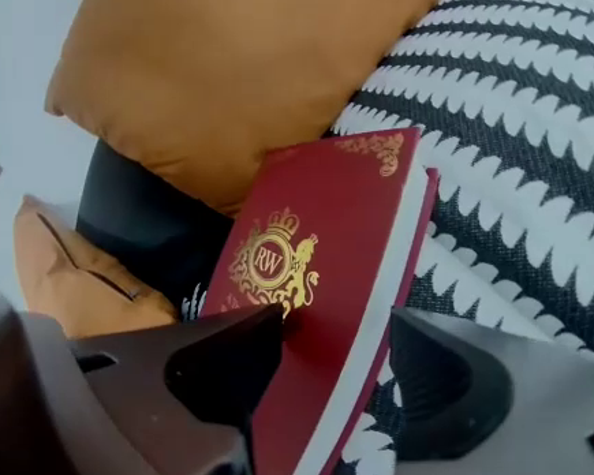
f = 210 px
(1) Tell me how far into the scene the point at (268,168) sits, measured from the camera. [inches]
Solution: About 6.5 in.
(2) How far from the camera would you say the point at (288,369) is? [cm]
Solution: About 11.4 cm.
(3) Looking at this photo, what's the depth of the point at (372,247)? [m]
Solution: About 0.097 m.
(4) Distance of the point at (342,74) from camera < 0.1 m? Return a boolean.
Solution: False
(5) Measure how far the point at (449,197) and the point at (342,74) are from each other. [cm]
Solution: About 19.2 cm.
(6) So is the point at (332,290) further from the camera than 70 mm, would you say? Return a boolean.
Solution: True
